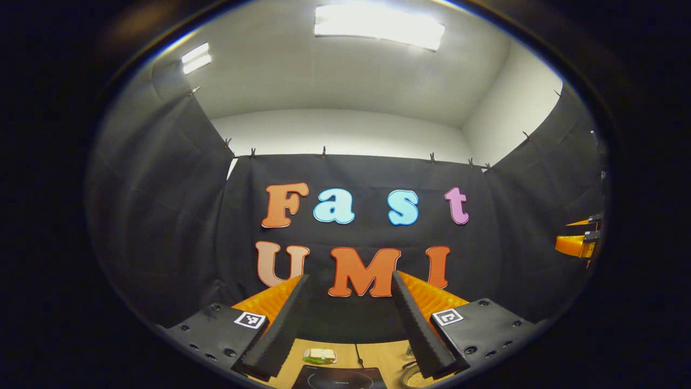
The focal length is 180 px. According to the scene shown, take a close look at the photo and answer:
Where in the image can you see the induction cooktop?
[339, 377]

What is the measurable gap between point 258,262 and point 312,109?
2380 millimetres

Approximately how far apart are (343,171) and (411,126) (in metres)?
1.752

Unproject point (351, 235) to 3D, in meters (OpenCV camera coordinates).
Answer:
(0.028, 0.215, 0.798)

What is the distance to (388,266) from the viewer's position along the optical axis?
2.317 feet

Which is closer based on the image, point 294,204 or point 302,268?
point 302,268

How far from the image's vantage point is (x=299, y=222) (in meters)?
0.844

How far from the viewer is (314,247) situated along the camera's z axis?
0.770 meters

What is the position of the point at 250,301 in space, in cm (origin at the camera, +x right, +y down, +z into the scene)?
(-6.3, 7.9, 7.9)

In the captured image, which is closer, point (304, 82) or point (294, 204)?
point (294, 204)

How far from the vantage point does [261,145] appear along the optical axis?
71.01 inches

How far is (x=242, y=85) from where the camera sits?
1.627 meters

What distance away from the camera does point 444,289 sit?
2.034 feet

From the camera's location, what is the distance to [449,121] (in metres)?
2.152

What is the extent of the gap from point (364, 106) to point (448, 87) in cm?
129.8

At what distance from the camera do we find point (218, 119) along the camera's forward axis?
211.8 cm

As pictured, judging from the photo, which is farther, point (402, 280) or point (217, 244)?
point (217, 244)

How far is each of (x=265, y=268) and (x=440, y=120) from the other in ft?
9.872
